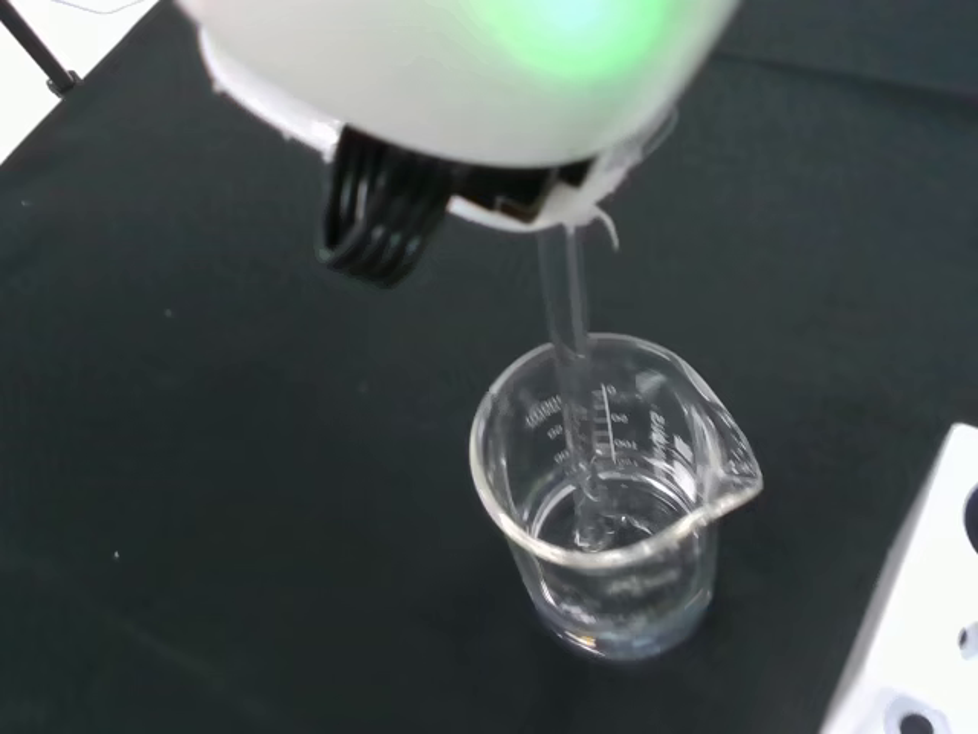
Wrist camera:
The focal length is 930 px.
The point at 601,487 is 0.020 meters above the table.
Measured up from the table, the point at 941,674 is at 0.085 meters.
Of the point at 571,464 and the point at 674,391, the point at 674,391 is higher.
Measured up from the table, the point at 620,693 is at 0.000 meters.
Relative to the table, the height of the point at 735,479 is 0.090 meters.
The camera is 0.315 meters above the table.
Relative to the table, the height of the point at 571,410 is 0.066 meters.
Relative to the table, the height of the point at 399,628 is 0.000 meters.
